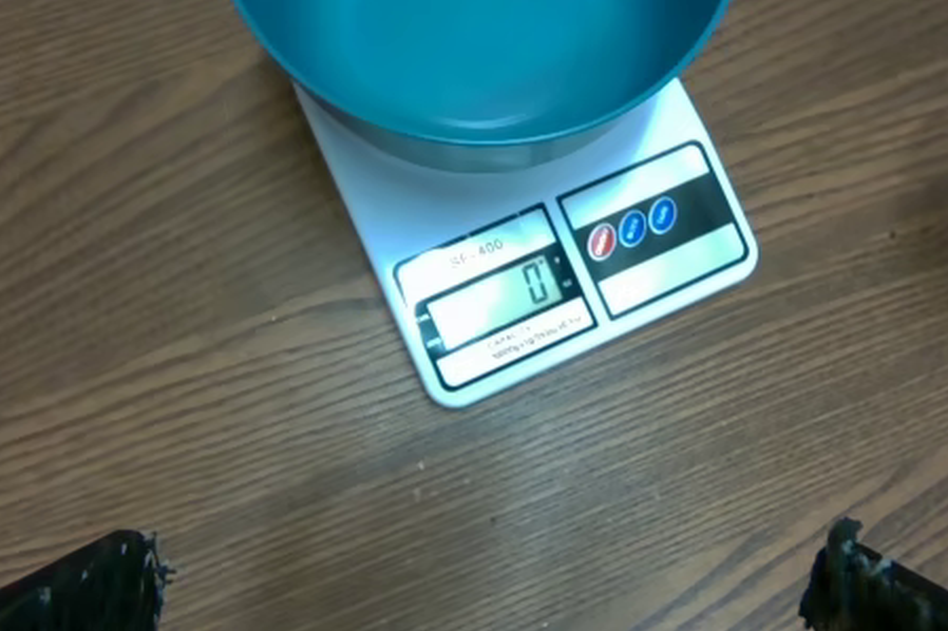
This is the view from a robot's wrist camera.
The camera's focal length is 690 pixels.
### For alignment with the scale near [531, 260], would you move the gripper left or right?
right

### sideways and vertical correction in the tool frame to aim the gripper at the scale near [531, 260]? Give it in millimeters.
right 15 millimeters; down 25 millimeters

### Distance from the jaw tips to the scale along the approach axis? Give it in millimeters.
191 millimeters

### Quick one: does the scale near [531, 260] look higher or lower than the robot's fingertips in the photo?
higher

